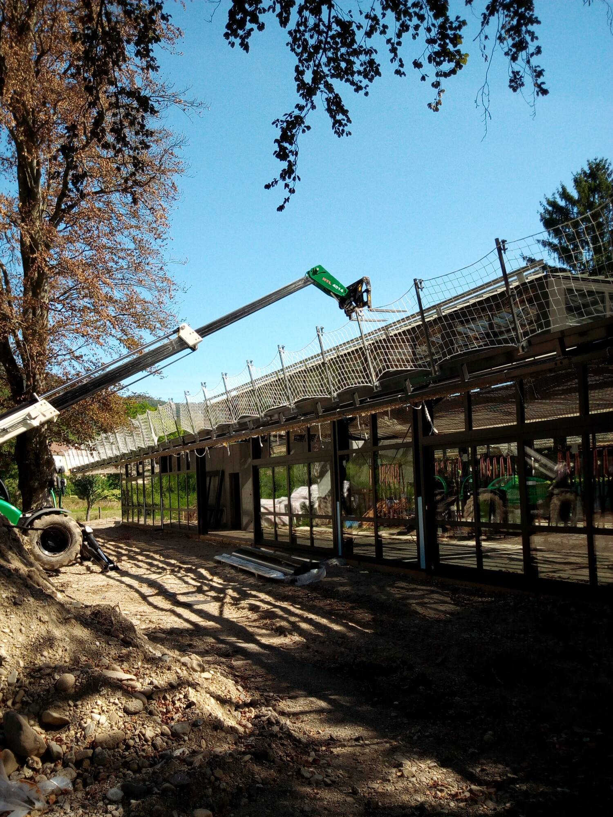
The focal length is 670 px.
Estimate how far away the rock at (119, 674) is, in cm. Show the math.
Edges: (102, 670), (135, 680)
Physical size ≈ 24.1 cm
Size in the image = √((135 − 102)² + (680 − 670)²) = 34 px
Depth = focal length × physical size ÷ size in the image = 670 × 24.1 ÷ 34 = 474.9 cm
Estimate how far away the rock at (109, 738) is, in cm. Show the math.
Edges: (94, 743), (125, 736)
Physical size ≈ 19.6 cm
Size in the image = √((125 − 94)² + (743 − 736)²) = 32 px
Depth = focal length × physical size ÷ size in the image = 670 × 19.6 ÷ 32 = 410.4 cm
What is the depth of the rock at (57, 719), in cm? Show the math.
Edges: (40, 719), (70, 719)
Physical size ≈ 18.7 cm
Size in the image = 70 − 40 = 30 px
Depth = focal length × physical size ÷ size in the image = 670 × 18.7 ÷ 30 = 417.6 cm
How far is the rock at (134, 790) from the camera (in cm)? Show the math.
Edges: (121, 788), (148, 792)
Physical size ≈ 15.2 cm
Size in the image = √((148 − 121)² + (792 − 788)²) = 27 px
Depth = focal length × physical size ÷ size in the image = 670 × 15.2 ÷ 27 = 377.2 cm
